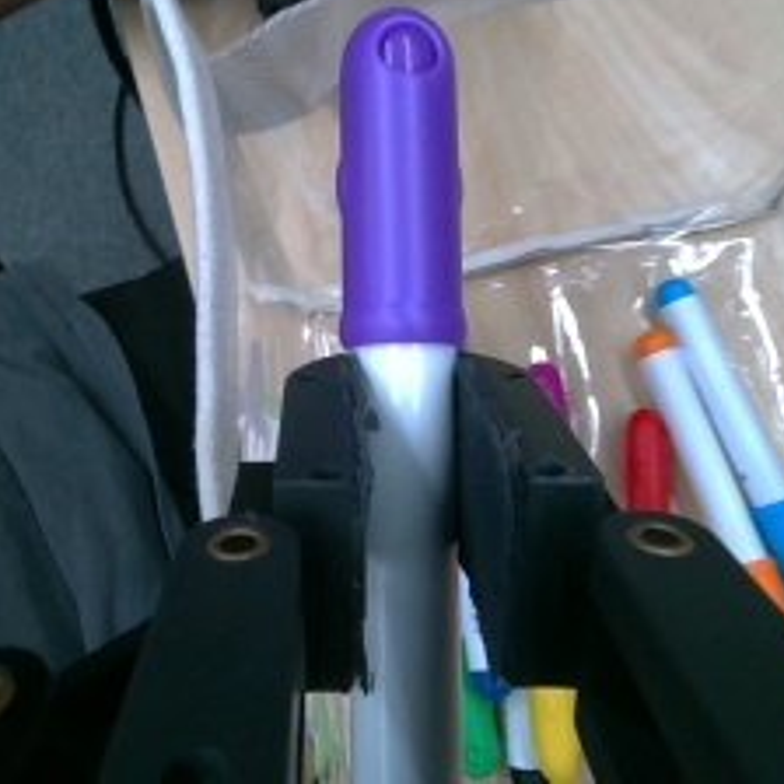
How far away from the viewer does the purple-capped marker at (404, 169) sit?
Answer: 114 millimetres
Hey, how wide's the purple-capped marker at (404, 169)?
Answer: 20 millimetres
